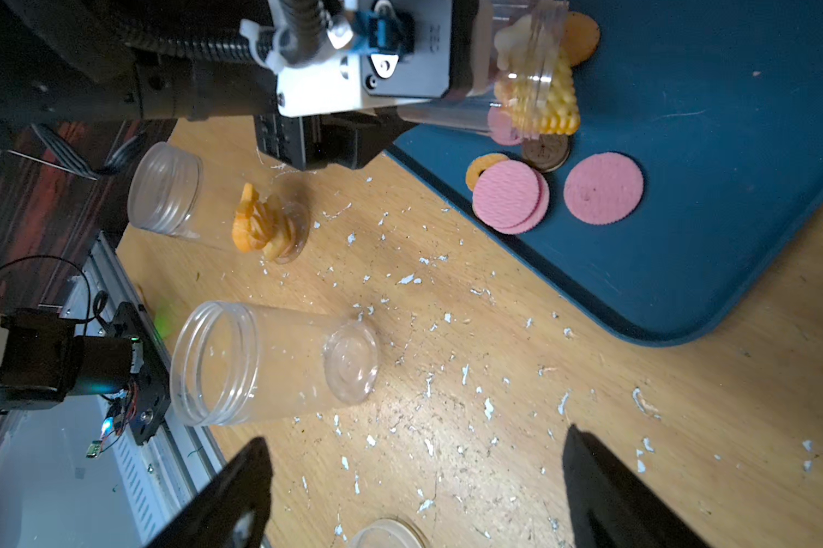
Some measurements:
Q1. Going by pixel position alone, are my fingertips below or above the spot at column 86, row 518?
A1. above

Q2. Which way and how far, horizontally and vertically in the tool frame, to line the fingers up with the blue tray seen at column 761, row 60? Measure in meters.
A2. 0.183 m right, then 0.084 m up

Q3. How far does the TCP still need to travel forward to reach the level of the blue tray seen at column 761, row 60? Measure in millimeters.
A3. 155 mm

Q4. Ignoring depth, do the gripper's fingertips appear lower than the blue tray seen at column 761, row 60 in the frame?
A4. yes

